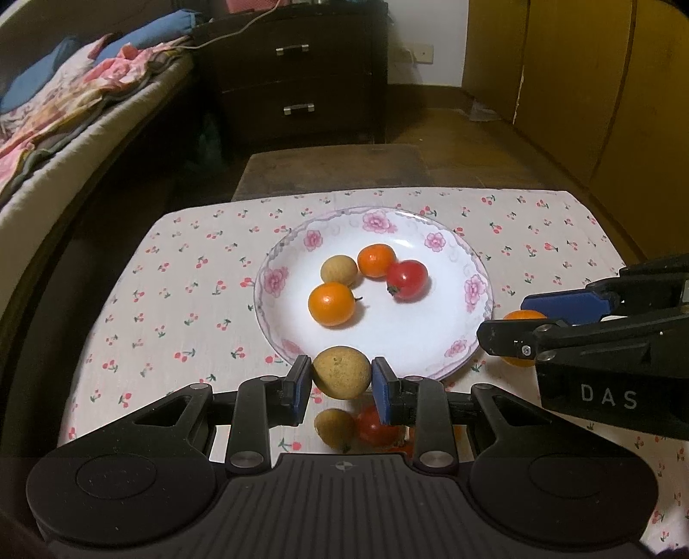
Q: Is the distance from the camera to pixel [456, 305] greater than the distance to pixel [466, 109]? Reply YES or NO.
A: NO
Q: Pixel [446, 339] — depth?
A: About 24.0 cm
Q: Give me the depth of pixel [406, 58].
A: About 110.6 cm
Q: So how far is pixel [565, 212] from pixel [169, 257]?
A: About 49.7 cm
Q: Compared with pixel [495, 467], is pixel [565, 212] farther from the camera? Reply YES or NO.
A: YES
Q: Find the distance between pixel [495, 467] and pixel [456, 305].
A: About 21.4 cm
